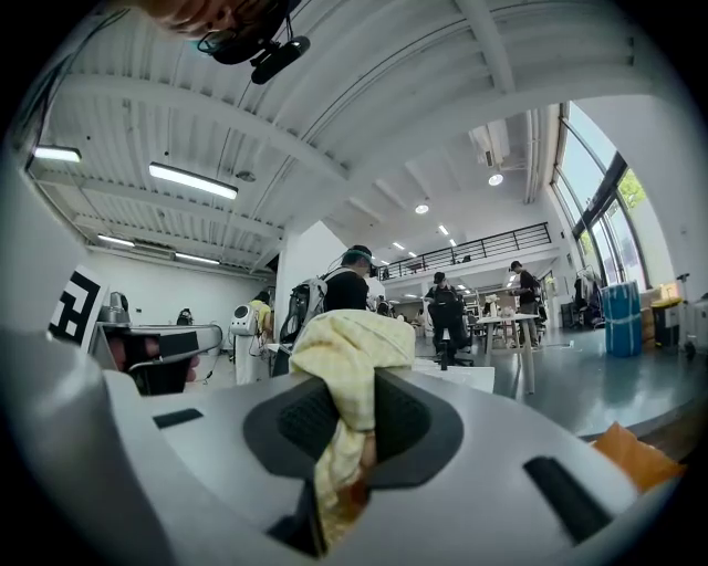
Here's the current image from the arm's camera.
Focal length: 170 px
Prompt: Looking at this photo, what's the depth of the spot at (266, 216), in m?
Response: Around 2.71 meters

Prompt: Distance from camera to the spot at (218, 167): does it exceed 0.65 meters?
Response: Yes

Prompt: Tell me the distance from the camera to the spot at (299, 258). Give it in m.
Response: Around 3.04 meters

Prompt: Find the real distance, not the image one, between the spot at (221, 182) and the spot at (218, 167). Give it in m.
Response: Around 0.33 meters

